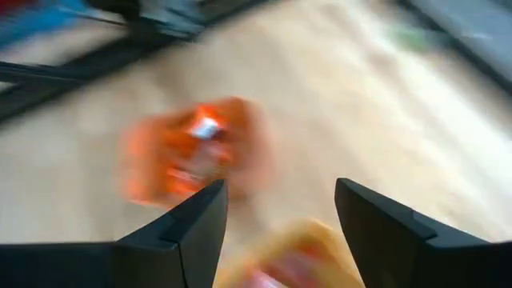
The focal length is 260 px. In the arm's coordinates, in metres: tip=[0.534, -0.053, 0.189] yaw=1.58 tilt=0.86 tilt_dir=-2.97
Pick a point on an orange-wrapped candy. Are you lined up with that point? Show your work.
Orange-wrapped candy: at (198, 145)
Going straight down, the gripper lands at: (302, 242)
Error right in the image ≈ -0.118 m
Error up in the image ≈ 0.114 m
Image right, in the arm's axes = (cos(yaw), sin(yaw)) = (cos(1.58), sin(1.58)) = (-0.009, 1.000)
Image up, in the arm's axes = (-sin(yaw), cos(yaw)) = (-1.000, -0.009)
Move = error right · image right + error up · image up = -0.118 · (-0.009, 1.000) + 0.114 · (-1.000, -0.009) = (-0.113, -0.119) m
Target = tip + move = (0.534, -0.053) + (-0.113, -0.119) = (0.421, -0.172) m
Distance to move = √((-0.113)² + (-0.119)²) = 0.164 m
Lined up (within 0.02 m)? 0.164 ≥ 0.02, so no
